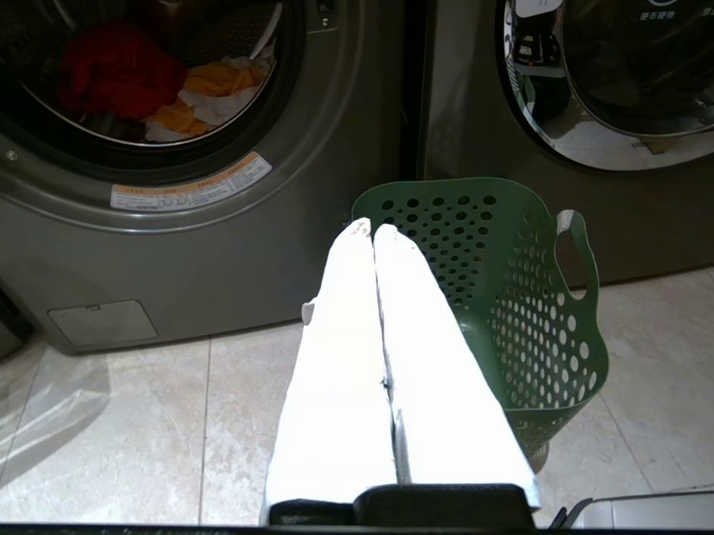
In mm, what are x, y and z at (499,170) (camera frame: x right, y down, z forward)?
(213, -146, 758)

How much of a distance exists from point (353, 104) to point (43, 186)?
0.444 meters

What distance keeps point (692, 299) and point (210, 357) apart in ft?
3.016

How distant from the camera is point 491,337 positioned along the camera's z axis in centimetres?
89.1

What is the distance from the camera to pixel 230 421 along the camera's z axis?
2.666ft

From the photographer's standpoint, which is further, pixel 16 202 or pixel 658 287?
pixel 658 287

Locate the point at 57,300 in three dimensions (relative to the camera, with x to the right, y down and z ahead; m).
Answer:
(-0.497, 0.055, 0.781)

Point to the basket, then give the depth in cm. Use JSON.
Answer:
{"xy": [523, 298], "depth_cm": 77.0}

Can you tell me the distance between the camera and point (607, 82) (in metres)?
0.668

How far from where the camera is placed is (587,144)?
71.5 cm

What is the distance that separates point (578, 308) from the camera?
0.598 metres

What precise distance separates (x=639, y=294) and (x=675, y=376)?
7.00 inches

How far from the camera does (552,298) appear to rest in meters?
0.666

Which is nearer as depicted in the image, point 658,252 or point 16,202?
point 16,202

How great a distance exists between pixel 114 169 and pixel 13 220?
157mm

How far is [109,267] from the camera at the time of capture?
75.1 cm

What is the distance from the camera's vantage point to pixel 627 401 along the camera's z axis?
2.730 ft
